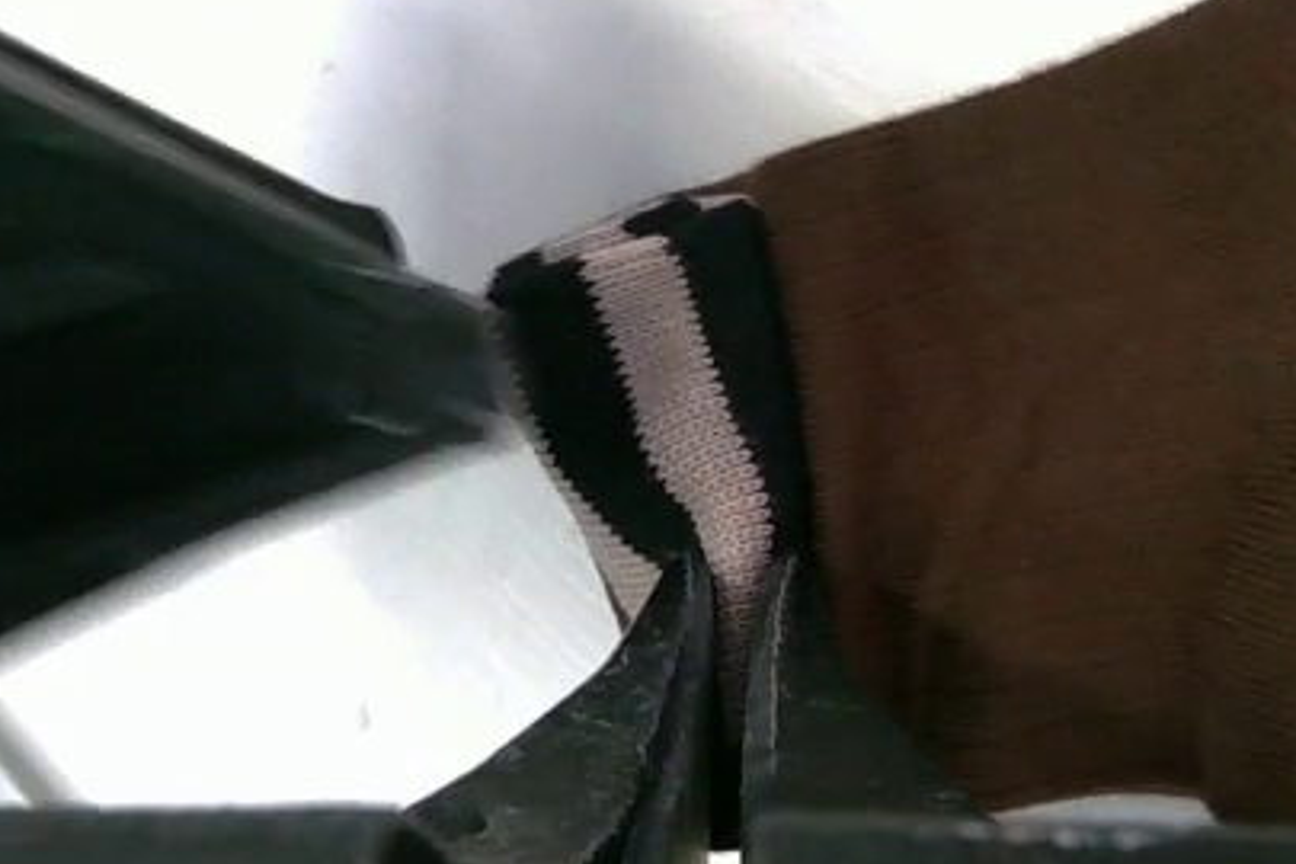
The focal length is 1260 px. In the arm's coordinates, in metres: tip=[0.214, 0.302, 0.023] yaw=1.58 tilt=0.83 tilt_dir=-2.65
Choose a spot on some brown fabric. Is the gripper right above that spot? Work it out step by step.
Brown fabric: at (1294, 385)
Going straight down, the gripper lands at: (779, 574)
Gap right in the picture ≈ 0.058 m
Gap up in the picture ≈ 0.027 m
Picture right, in the arm's axes = (cos(yaw), sin(yaw)) = (cos(1.58), sin(1.58)) = (-0.009, 1.000)
Picture up, in the arm's axes = (-sin(yaw), cos(yaw)) = (-1.000, -0.009)
Move = gap right × picture right + gap up × picture up = 0.058 × (-0.009, 1.000) + 0.027 × (-1.000, -0.009) = (-0.028, 0.058) m
Target = tip + move = (0.214, 0.302) + (-0.028, 0.058) = (0.186, 0.360) m
Distance to move = √((-0.028)² + 0.058²) = 0.064 m
Lined up (within 0.02 m)? 0.064 ≥ 0.02, so no
